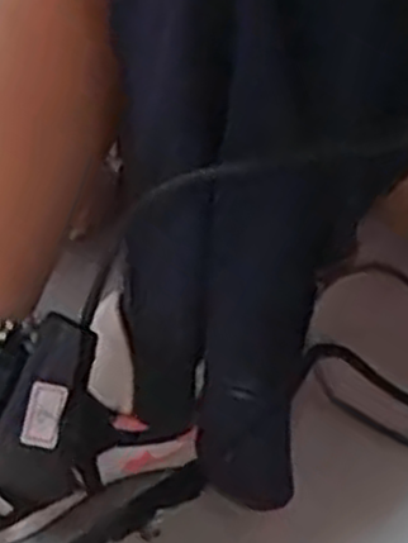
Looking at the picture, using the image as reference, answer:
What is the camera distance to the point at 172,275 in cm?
38.8

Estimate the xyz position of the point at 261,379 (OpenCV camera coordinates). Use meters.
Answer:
(0.024, 0.044, 0.402)

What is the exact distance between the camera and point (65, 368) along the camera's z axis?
1.276ft

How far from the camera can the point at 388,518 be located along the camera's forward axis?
556 millimetres

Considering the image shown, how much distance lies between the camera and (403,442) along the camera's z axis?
1.885ft

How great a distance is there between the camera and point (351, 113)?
12.46 inches

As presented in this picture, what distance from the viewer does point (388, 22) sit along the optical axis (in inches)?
12.30

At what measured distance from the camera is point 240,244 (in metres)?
0.364

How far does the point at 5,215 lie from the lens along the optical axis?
418 millimetres

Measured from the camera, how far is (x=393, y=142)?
324 mm
